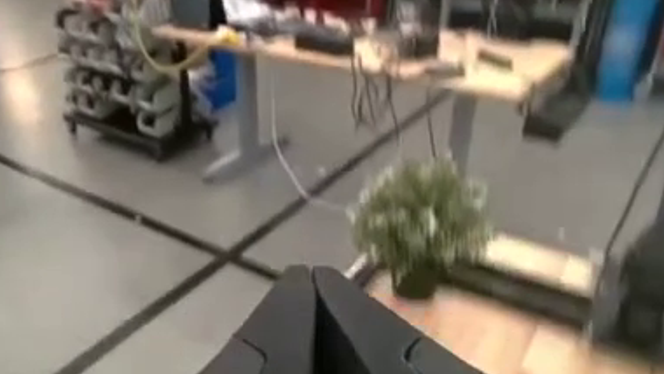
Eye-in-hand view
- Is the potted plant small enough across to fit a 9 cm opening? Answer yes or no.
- No
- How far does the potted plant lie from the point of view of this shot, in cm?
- 75.4 cm
